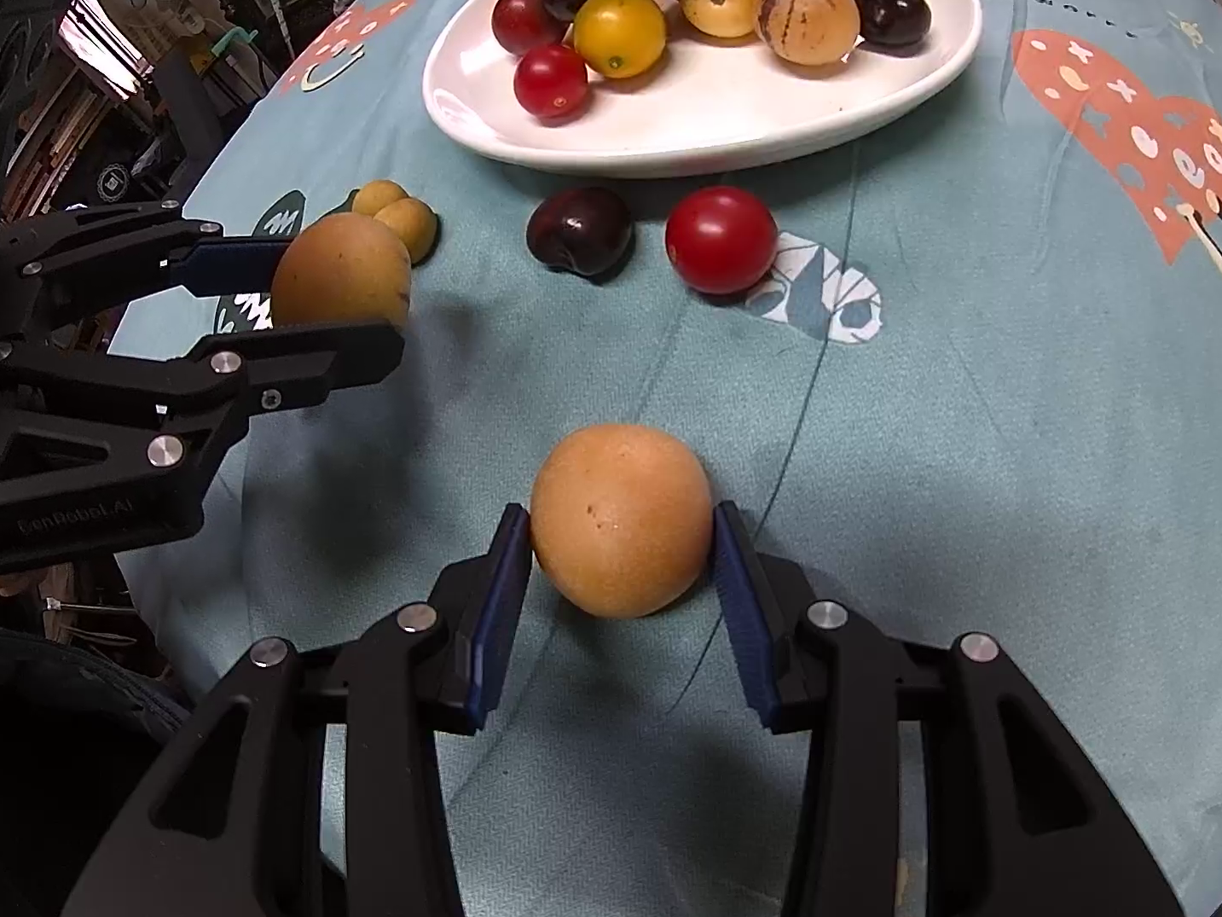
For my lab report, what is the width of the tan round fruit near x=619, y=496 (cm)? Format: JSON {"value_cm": 3.9}
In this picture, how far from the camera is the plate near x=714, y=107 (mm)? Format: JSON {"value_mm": 174}
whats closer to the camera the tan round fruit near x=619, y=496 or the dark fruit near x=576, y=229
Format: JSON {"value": "tan round fruit"}
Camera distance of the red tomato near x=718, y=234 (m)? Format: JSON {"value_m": 0.131}
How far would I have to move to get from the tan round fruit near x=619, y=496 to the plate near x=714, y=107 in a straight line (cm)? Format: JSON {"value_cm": 14.8}
